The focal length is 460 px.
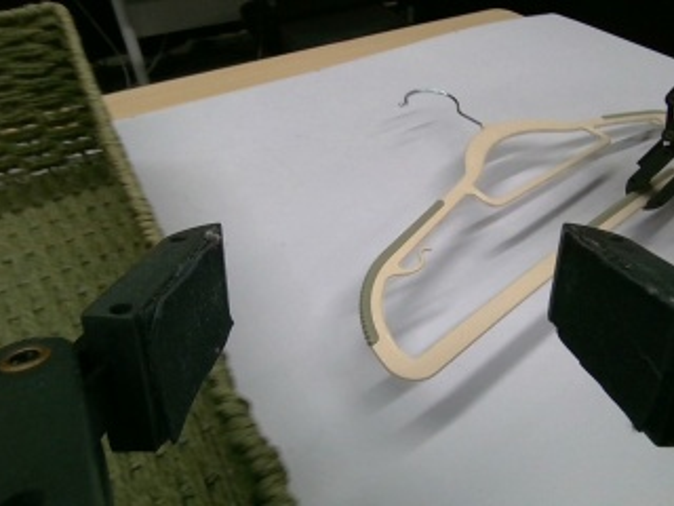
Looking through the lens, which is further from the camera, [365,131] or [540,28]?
[540,28]

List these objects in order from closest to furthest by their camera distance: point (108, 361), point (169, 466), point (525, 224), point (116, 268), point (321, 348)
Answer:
point (108, 361)
point (169, 466)
point (321, 348)
point (116, 268)
point (525, 224)

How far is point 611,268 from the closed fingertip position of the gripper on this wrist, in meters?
0.05

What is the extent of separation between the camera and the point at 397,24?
118.6 cm

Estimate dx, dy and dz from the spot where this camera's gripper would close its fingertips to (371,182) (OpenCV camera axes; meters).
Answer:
(0.018, -0.052, 0.260)

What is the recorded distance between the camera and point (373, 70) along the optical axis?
19.91 inches

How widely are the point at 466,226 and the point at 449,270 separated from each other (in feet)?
0.15

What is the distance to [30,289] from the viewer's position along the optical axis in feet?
0.94

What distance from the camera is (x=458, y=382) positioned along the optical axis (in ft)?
0.80

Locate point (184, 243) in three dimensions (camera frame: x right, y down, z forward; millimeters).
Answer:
(-31, -2, 96)

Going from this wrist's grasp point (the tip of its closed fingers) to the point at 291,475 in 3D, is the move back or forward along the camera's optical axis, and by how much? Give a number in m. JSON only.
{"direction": "forward", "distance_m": 0.106}

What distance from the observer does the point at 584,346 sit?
3.58 inches

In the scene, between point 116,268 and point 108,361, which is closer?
point 108,361

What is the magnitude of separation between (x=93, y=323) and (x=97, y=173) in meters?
0.34

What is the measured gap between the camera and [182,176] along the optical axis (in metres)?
0.38

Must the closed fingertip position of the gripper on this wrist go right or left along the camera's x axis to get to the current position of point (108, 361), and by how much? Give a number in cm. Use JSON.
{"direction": "left", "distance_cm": 4.6}

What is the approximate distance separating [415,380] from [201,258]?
0.557 feet

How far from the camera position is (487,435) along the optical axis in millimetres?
225

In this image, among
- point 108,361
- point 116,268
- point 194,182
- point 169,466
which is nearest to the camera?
point 108,361

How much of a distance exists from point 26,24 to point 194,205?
0.15 m

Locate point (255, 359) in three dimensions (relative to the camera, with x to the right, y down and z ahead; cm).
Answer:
(-4.5, 5.9, 25.7)

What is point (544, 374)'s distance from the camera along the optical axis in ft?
0.81

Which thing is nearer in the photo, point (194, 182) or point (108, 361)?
point (108, 361)

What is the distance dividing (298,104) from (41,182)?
230 millimetres

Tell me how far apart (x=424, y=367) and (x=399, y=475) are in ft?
0.17

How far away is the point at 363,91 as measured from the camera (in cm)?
47.0

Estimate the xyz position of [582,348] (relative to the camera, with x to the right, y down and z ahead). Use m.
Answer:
(0.051, 0.020, 0.092)
